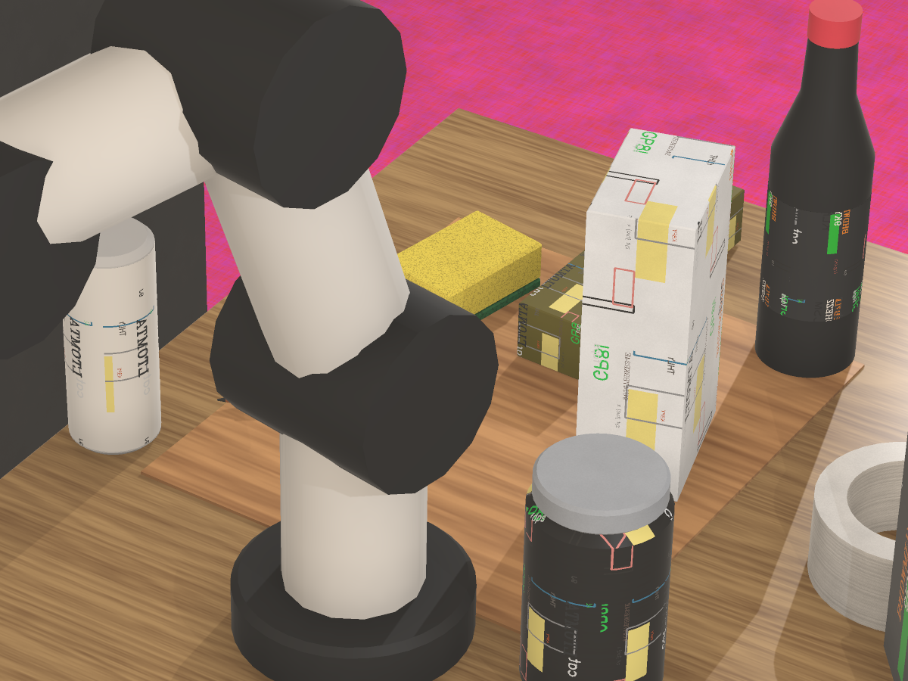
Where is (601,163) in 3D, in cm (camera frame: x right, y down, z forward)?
(9.6, -11.5, 224.6)

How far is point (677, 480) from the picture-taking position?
1.931m

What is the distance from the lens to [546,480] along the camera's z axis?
1.728 m

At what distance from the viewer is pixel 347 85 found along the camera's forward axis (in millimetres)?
1564

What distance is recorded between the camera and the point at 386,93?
158.8 cm

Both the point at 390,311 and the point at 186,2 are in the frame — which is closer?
the point at 186,2

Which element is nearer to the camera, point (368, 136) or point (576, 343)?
point (368, 136)

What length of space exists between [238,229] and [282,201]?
0.238ft

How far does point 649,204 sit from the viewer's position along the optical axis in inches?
73.16

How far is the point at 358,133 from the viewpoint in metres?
1.584

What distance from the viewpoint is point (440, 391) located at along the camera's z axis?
5.641ft

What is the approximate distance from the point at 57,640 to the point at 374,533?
0.193 meters

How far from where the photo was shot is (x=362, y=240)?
5.407 ft

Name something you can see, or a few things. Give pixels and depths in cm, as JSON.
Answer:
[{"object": "can", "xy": [116, 346], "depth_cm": 192.5}, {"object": "jar", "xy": [596, 562], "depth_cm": 172.1}]

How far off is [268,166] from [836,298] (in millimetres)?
564

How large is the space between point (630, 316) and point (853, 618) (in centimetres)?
20.2

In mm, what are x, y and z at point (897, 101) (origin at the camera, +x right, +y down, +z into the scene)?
(477, -256, 3716)

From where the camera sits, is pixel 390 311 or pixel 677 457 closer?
pixel 390 311
